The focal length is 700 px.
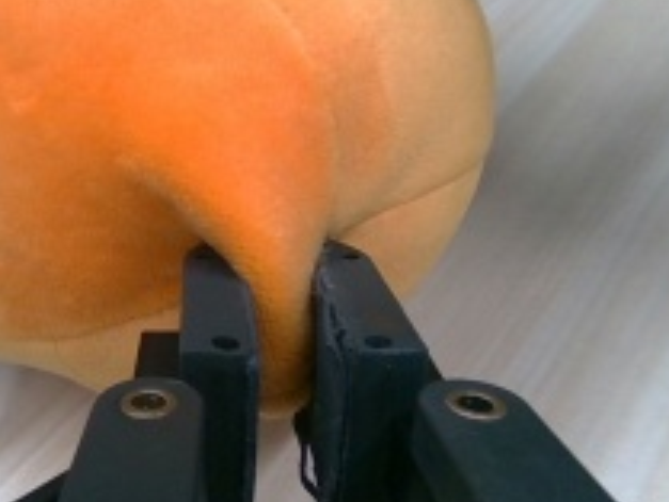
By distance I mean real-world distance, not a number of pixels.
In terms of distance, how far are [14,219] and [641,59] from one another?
0.249 m

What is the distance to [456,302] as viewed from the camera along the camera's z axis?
7.83 inches

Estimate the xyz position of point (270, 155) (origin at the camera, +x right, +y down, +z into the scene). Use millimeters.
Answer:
(-8, -11, 83)

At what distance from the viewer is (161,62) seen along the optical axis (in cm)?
8.2

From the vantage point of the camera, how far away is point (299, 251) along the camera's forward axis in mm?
84

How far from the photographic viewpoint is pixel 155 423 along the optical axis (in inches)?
2.59

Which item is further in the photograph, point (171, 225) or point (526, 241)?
point (526, 241)

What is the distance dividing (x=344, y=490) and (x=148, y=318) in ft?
0.126

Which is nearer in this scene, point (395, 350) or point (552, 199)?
point (395, 350)

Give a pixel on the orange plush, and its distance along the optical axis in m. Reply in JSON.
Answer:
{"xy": [174, 116], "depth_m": 0.081}

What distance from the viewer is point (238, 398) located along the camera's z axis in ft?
0.241

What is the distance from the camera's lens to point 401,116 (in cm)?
9.9

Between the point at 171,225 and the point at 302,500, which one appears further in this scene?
the point at 302,500

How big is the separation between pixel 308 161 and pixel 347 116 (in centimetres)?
1.1

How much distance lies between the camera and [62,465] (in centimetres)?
16.1

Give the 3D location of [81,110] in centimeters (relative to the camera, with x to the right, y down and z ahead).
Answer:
(-3.1, -1.7, 8.2)

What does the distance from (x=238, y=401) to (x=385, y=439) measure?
0.016 metres

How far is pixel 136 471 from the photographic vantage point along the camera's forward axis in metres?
0.059
